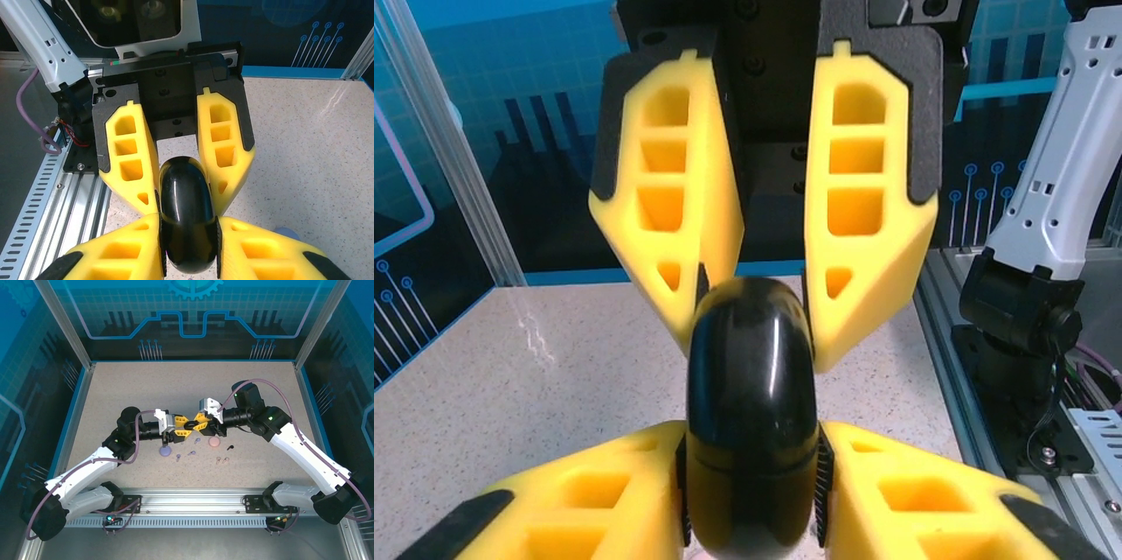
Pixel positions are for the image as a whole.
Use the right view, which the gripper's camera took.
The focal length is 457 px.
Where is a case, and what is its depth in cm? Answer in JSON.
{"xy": [751, 409], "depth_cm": 6.0}
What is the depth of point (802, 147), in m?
0.140
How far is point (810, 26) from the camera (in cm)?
11.0
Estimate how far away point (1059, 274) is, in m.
0.350
